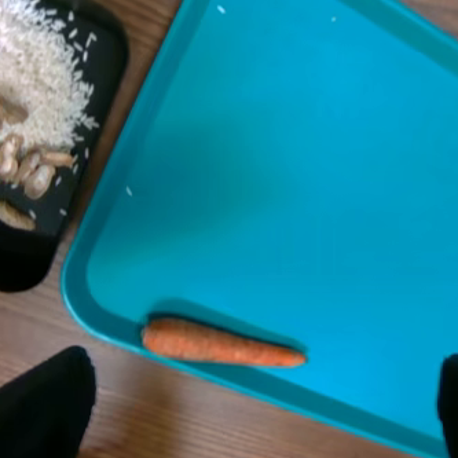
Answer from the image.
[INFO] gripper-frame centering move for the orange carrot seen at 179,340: 0.064 m left, then 0.154 m down
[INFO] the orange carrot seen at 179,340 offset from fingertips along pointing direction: 0.180 m
